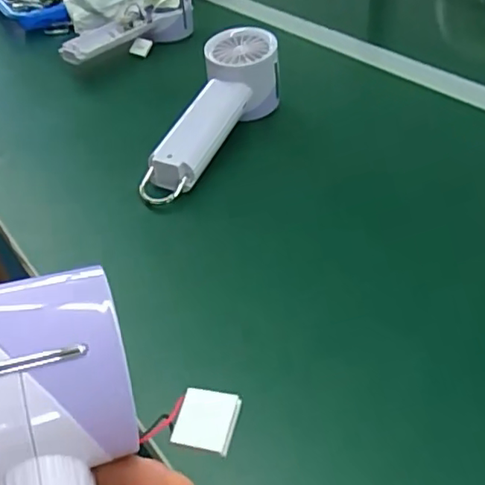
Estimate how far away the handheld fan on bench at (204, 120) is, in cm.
48.7
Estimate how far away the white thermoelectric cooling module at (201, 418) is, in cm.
20.1
